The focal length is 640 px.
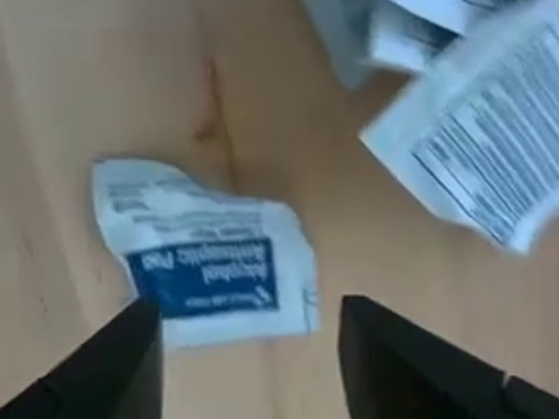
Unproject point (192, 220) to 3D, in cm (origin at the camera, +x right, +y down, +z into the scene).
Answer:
(-2.1, 0.3, 15.1)

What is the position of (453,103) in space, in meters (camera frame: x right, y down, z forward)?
(0.033, -0.020, 0.129)

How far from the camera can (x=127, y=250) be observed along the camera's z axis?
15.2 cm

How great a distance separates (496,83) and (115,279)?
0.094m

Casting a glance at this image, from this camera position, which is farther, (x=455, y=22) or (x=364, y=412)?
(x=455, y=22)

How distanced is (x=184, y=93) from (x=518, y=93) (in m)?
0.069

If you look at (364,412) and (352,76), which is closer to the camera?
(364,412)

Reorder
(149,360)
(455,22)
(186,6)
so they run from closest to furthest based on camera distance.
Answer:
(149,360) → (455,22) → (186,6)

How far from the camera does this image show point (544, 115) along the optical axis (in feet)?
0.450

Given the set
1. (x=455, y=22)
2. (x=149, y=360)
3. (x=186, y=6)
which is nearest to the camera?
(x=149, y=360)

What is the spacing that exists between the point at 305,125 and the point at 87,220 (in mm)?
56

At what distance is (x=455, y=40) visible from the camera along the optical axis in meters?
0.124

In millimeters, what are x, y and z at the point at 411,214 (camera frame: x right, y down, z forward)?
(30, 1, 155)

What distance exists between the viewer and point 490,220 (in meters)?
0.147

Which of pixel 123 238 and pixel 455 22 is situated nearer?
pixel 455 22

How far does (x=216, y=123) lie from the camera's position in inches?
5.82

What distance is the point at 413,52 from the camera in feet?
0.403

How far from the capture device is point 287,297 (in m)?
0.157

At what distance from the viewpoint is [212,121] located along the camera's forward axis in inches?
5.82

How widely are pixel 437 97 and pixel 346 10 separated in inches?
1.12

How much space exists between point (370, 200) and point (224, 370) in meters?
0.055

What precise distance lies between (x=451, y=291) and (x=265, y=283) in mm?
45

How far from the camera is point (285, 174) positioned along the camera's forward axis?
0.152 meters
